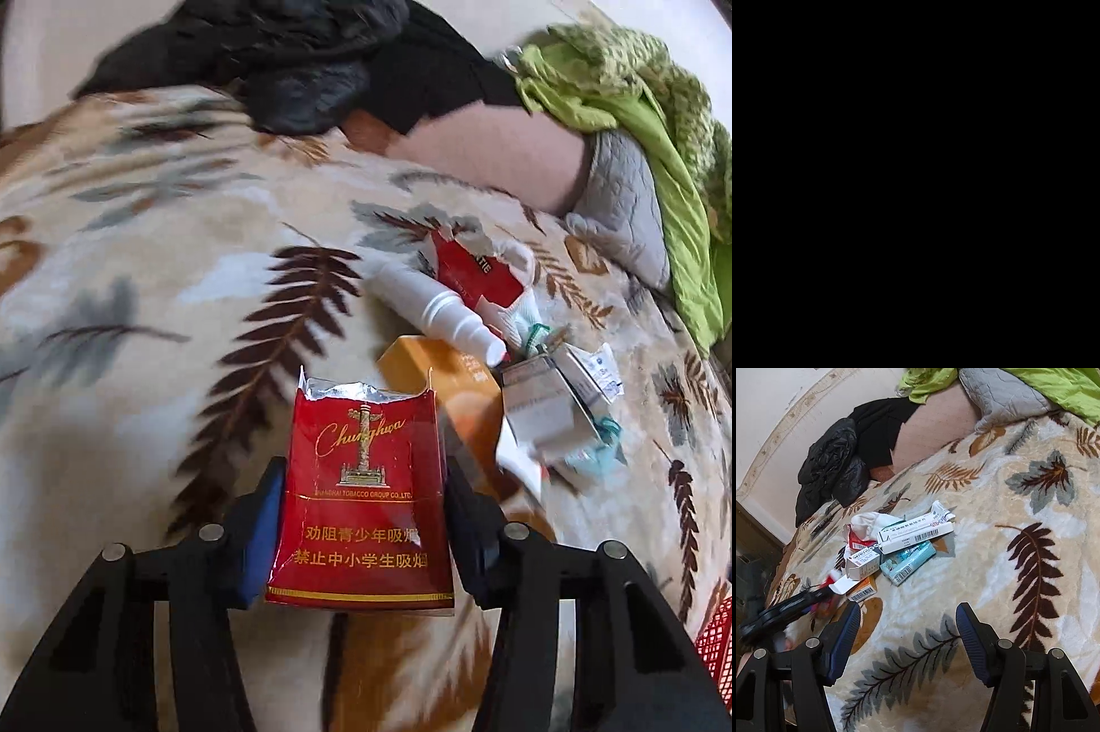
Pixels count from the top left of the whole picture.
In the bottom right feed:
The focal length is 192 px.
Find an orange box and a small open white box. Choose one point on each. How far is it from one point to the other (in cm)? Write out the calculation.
Orange box: at (862, 590), depth: about 28.5 cm
Small open white box: at (862, 565), depth: about 26.5 cm
Offset in the image plane: about 4.0 cm
Depth offset = 28.5 - 26.5 = 2.0 cm
Straight-line distance = sqrt(offset in the image plane^2 + depth offset^2) = sqrt(4.0^2 + 2.0^2) = 4.5 cm
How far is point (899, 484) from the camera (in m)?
0.537
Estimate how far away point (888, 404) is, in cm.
60.3
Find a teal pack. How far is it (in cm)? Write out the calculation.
Position in the image: (907, 563)
Edges: (885, 576), (926, 540)
Size in the image = sqrt((926 - 885)^2 + (576 - 540)^2) = 55 px
Actual size: about 7.8 cm
Depth = focal length * actual size / size in the image = 192 * 7.8 / 55 = 27.2 cm
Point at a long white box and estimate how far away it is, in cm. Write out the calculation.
Position in the image: (917, 534)
Edges: (881, 549), (950, 512)
Size in the image = sqrt((950 - 881)^2 + (549 - 512)^2) = 78 px
Actual size: about 12.0 cm
Depth = focal length * actual size / size in the image = 192 * 12.0 / 78 = 29.5 cm
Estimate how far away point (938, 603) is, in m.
0.213
